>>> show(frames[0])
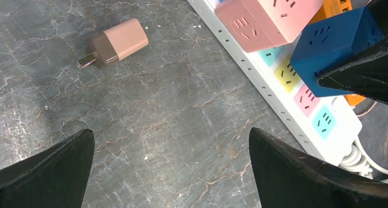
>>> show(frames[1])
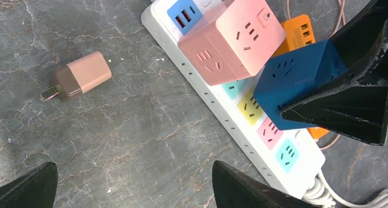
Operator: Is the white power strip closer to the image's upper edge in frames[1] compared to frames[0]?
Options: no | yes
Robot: no
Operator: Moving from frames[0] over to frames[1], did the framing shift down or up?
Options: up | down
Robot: up
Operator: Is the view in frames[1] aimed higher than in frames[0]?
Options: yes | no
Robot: yes
